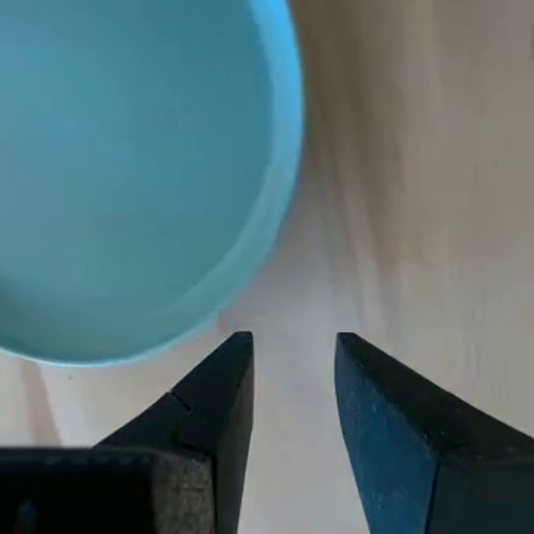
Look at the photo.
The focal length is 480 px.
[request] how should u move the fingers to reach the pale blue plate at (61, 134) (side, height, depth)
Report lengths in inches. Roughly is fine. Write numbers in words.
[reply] three inches to the left, two inches up and four inches forward
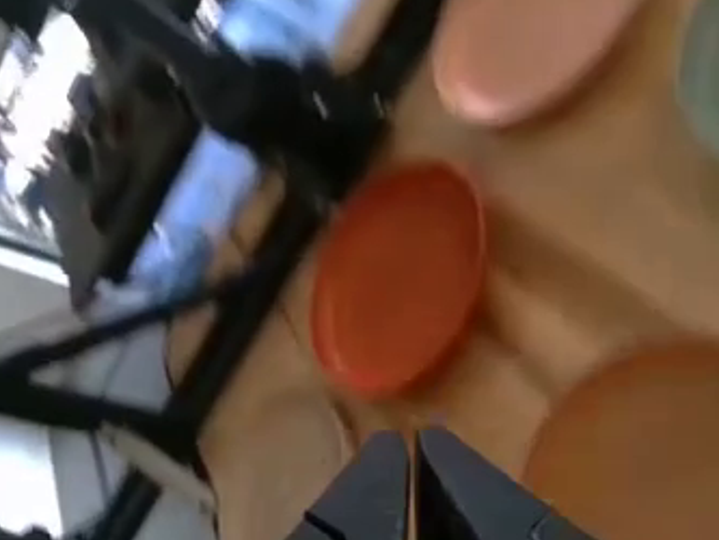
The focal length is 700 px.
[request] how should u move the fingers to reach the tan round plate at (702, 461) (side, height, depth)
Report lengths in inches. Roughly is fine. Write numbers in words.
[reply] seven inches to the right, five inches down and nine inches forward
